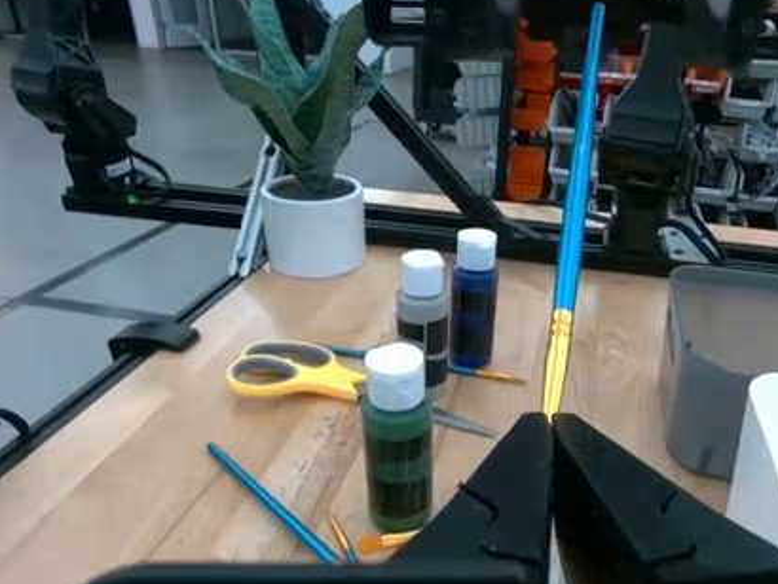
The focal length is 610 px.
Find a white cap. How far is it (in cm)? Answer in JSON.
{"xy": [393, 359], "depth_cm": 27.9}
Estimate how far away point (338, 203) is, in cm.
55.6
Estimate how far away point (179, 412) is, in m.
0.392
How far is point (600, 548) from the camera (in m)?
0.073
